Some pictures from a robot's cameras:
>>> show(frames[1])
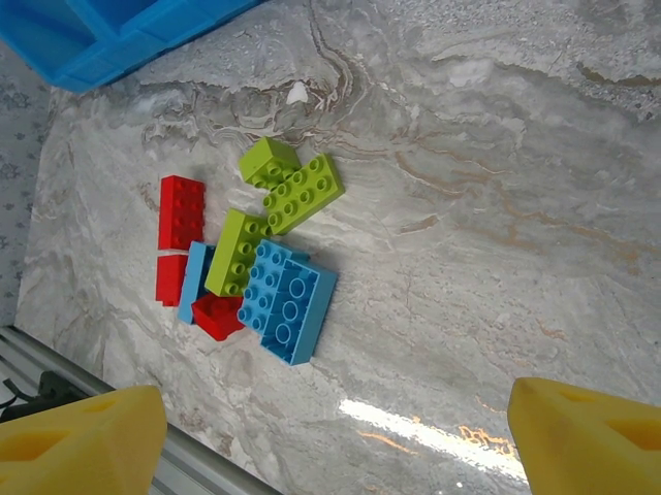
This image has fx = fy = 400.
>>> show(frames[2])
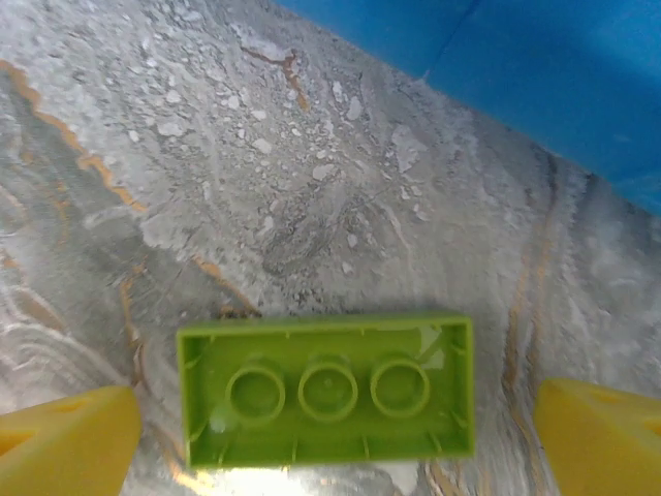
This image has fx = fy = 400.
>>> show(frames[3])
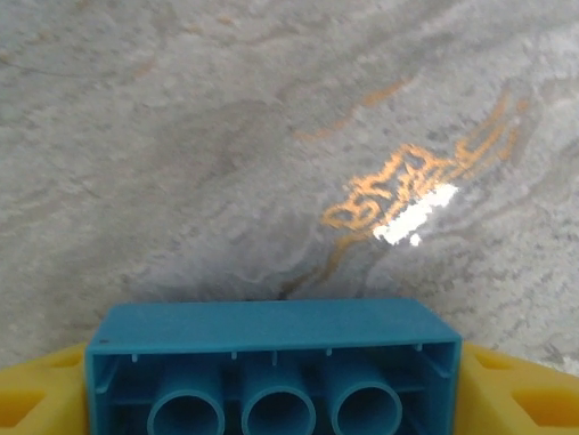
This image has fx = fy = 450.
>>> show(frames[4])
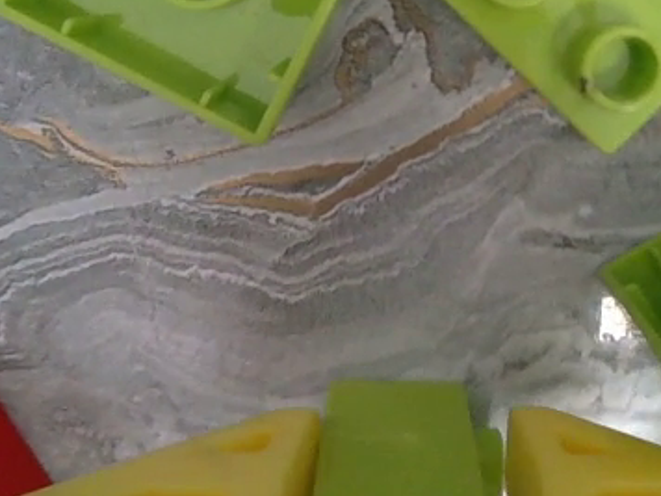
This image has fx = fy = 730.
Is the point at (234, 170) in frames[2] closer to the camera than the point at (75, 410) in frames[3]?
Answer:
No.
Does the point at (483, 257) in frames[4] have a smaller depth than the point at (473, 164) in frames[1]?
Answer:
Yes.
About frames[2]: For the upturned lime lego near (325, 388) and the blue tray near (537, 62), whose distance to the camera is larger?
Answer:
The upturned lime lego.
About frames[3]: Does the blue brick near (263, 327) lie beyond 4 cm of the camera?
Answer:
Yes.
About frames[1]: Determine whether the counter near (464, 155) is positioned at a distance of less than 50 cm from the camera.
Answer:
Yes.
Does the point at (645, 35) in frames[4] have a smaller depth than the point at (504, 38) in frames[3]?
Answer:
Yes.
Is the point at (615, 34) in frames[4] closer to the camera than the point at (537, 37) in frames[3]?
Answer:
Yes.
